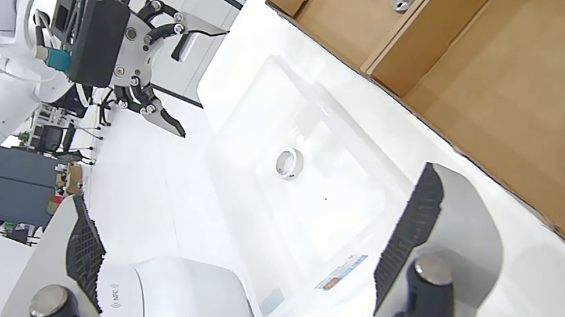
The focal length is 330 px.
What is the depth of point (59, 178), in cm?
490.6
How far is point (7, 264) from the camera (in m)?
0.410
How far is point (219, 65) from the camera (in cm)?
85.0
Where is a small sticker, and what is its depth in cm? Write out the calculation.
Pixel: (339, 273)
Endpoints: (322, 289), (362, 254)
Span in the image = √((362 - 322)² + (289 - 254)²) = 53 px
Real span ≈ 5.6 cm
Distance = focal length × real span / span in the image = 330 × 5.6 / 53 = 34.9 cm
